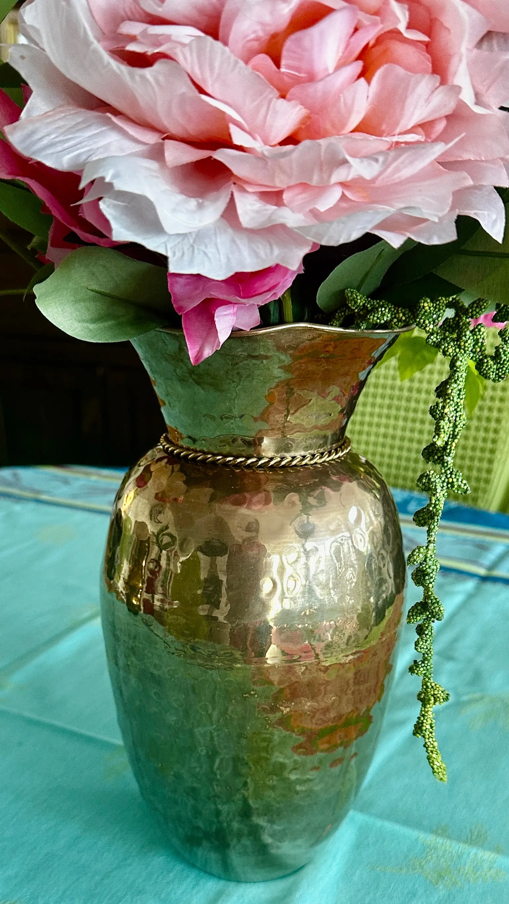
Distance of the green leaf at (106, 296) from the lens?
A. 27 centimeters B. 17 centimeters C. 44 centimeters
C
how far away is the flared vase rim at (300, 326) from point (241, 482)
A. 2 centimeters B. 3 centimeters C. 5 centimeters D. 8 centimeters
D
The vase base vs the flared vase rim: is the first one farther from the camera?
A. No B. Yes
B
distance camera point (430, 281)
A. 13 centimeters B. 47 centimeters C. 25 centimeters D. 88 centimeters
B
